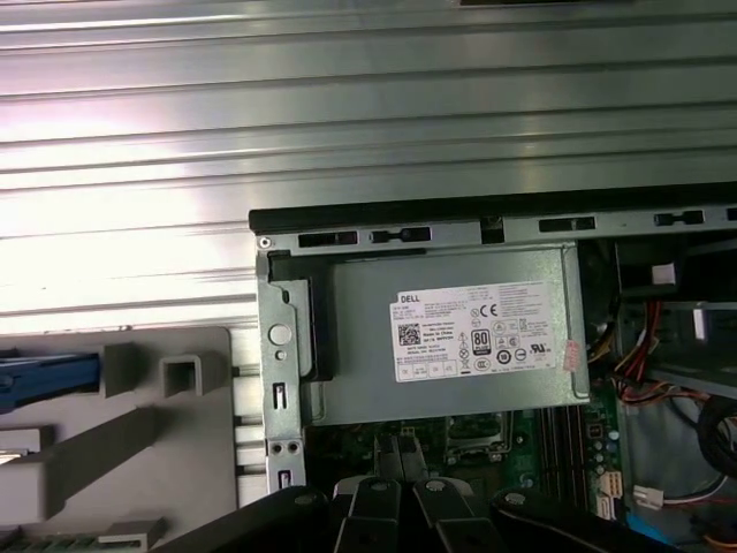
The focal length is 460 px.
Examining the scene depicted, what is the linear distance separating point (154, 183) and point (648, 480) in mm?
475

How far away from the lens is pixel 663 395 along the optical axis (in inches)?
13.74

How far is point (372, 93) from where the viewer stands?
1.264ft

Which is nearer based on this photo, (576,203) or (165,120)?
(576,203)

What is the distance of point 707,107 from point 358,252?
0.378 m

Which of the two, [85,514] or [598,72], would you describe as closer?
[85,514]

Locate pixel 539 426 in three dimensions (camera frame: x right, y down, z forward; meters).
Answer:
(0.133, 0.112, 0.352)

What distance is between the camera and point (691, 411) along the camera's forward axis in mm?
373

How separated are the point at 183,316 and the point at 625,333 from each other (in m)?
0.349

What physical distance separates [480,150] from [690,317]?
0.220 metres

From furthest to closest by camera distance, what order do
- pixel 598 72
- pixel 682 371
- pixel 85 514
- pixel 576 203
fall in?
1. pixel 598 72
2. pixel 85 514
3. pixel 682 371
4. pixel 576 203

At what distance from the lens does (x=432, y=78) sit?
1.270 ft

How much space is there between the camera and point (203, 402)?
0.363 meters

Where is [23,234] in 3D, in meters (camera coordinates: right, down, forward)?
(-0.284, -0.040, 0.371)

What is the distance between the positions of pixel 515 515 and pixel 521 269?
0.139m

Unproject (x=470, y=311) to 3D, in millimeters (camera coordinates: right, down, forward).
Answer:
(49, 14, 218)

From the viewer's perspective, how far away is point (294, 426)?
0.650 feet

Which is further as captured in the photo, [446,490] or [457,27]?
[457,27]

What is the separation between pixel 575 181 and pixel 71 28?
44.6 cm

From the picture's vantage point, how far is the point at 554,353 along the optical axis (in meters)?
0.218

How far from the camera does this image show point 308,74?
0.385 m

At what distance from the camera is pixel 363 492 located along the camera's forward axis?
10.8 centimetres

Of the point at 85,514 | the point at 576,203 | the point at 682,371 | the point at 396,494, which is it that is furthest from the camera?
the point at 85,514
